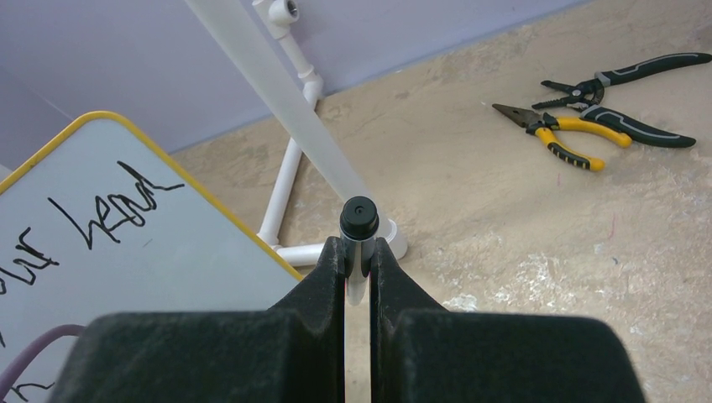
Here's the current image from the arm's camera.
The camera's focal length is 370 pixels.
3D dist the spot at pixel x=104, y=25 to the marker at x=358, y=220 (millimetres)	764
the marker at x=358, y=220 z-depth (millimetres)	112
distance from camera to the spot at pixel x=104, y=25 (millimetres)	635
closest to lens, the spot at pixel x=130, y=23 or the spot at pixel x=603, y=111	spot at pixel x=603, y=111
